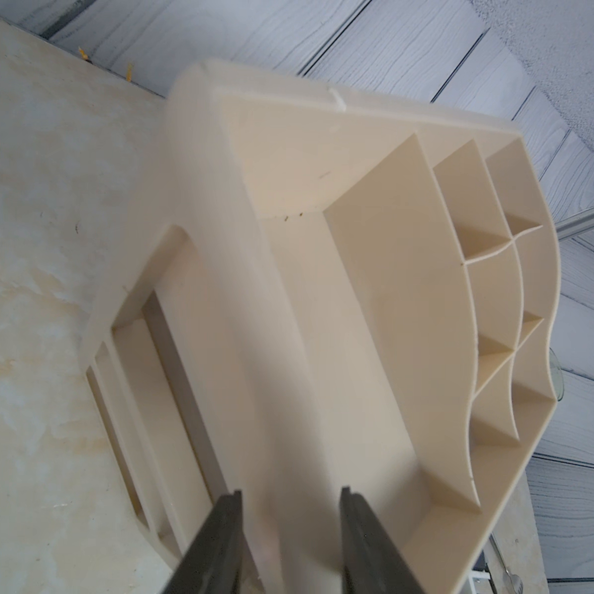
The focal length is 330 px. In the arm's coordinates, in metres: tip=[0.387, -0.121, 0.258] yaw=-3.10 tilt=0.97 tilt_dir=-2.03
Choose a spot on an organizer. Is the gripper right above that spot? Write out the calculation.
Organizer: at (318, 330)
Spot straight below the gripper: (282, 502)
Gap right in the image ≈ 0.029 m
Gap up in the image ≈ 0.057 m
Image right, in the arm's axes = (cos(yaw), sin(yaw)) = (cos(-3.10), sin(-3.10)) = (-0.999, -0.042)
Image up, in the arm's axes = (-sin(yaw), cos(yaw)) = (0.042, -0.999)
Move = gap right × image right + gap up × image up = 0.029 × (-0.999, -0.042) + 0.057 × (0.042, -0.999) = (-0.027, -0.058) m
New position = tip + move = (0.387, -0.121) + (-0.027, -0.058) = (0.360, -0.179) m
Distance to move = √((-0.027)² + (-0.058)²) = 0.064 m
Lined up (within 0.02 m)? 0.064 ≥ 0.02, so no
